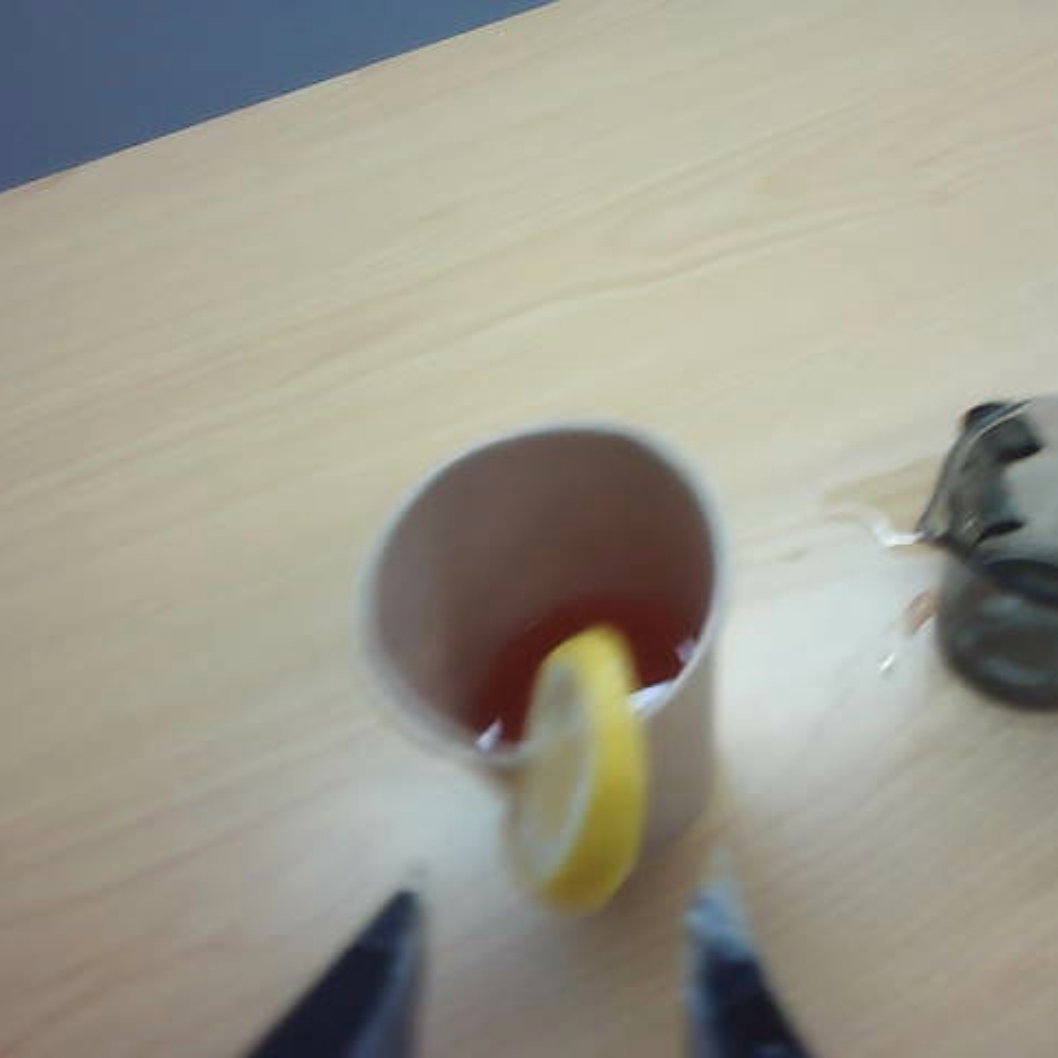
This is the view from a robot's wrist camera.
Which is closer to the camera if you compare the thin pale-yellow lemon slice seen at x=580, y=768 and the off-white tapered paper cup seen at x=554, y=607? The thin pale-yellow lemon slice.
